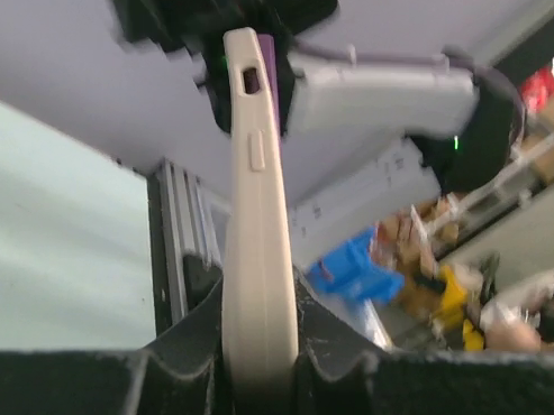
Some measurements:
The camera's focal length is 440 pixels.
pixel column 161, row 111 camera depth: 722 mm
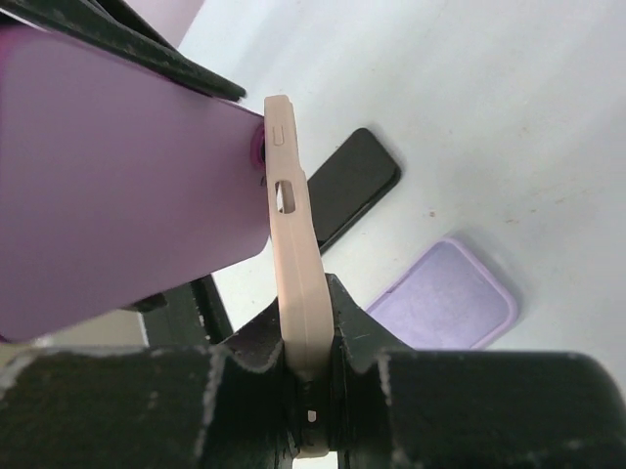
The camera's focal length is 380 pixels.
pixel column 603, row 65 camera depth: 241 mm
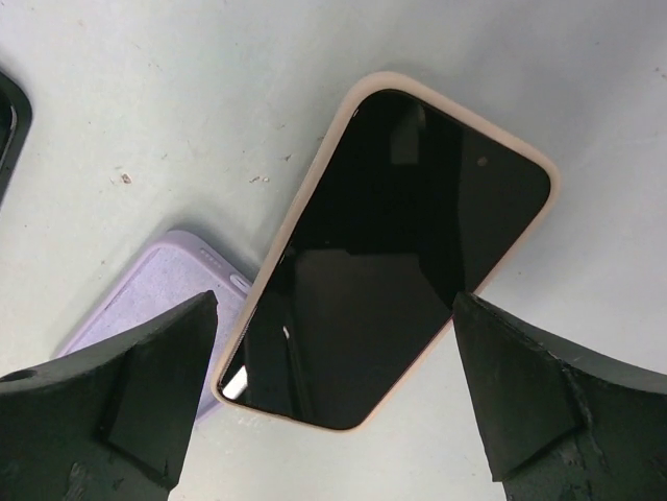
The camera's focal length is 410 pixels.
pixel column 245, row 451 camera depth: 232 mm
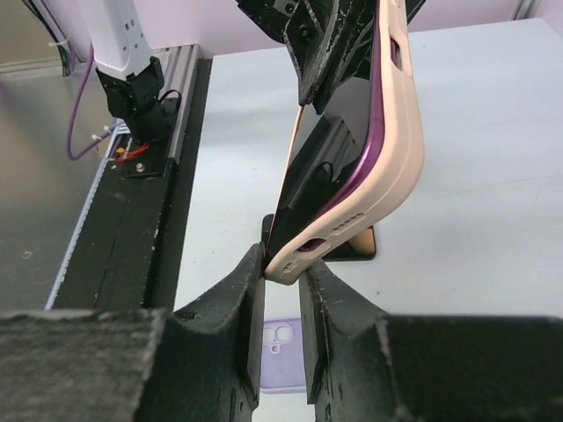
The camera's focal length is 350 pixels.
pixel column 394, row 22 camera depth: 103 mm
